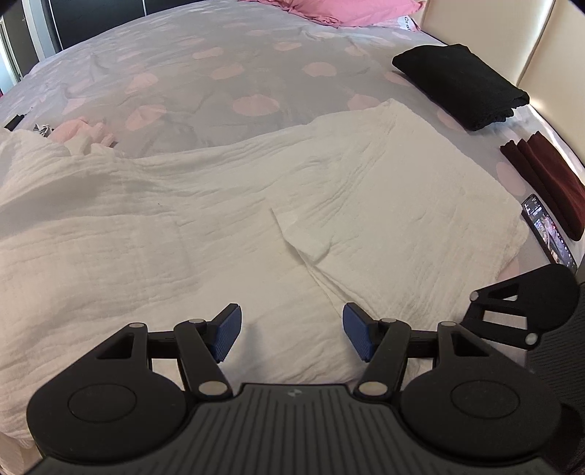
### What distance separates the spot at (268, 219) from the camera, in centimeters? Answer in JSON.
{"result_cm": 25.6}

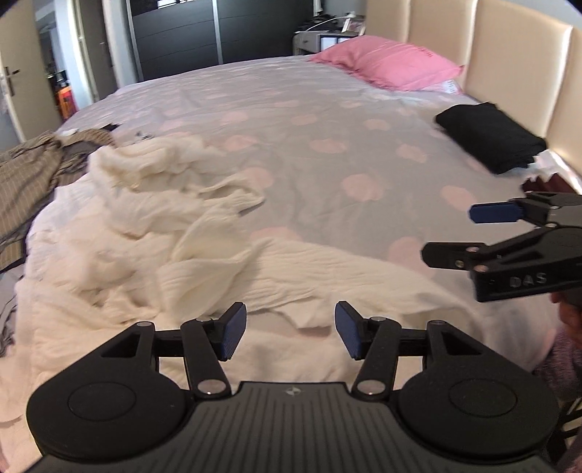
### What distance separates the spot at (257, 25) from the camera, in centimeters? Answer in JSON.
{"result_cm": 181.0}

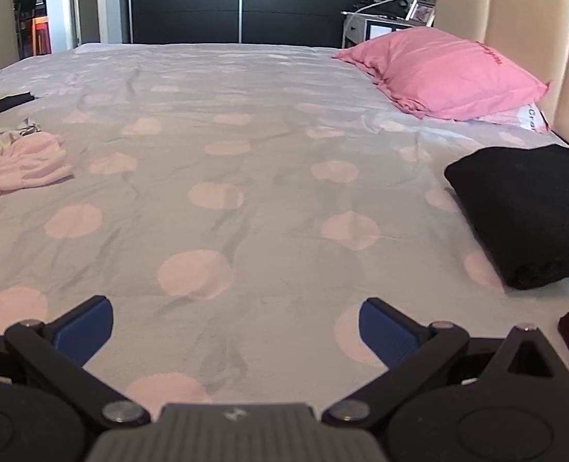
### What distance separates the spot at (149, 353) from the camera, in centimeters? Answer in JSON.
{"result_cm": 28.4}

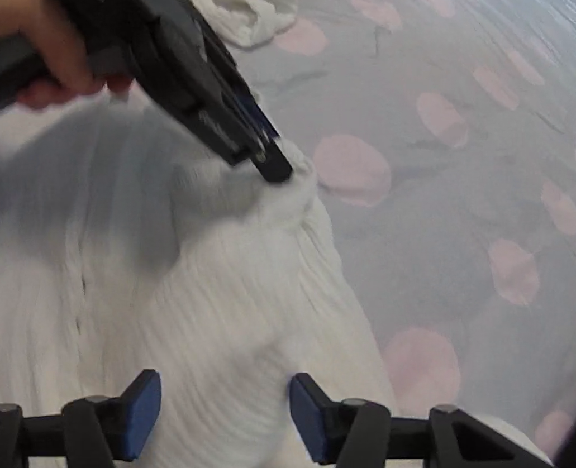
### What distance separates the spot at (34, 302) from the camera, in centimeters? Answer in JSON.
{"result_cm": 24.6}

